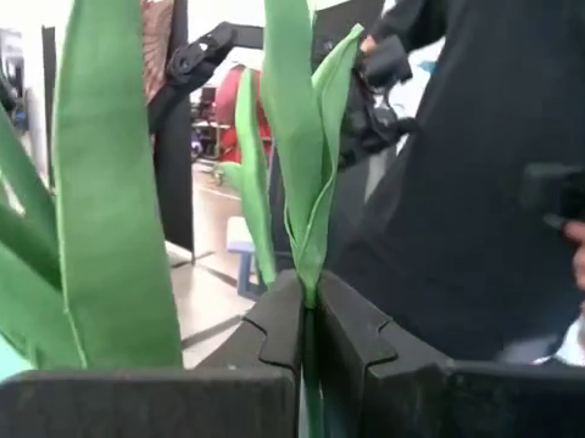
<question>Would pixel <316, 262> be farther from the viewpoint than pixel <351, 404>?</question>
<answer>yes</answer>
<question>Would pixel <255, 324> be farther from the viewpoint than pixel <190, 308>?</question>
<answer>no</answer>
<question>Would pixel <279, 85> be farther from the viewpoint than pixel <184, 236>?</question>
<answer>no</answer>
<question>Estimate, in the real 3D scene, the distance from pixel <180, 231> to pixel <184, 236>. No need to be exact. Say it as you would aloud.</question>
<answer>forty-four millimetres</answer>
<question>Need depth of pixel <180, 231> from the camera. No need to be exact. Say it as you would aloud.</question>
<answer>two thousand eight hundred forty-nine millimetres</answer>
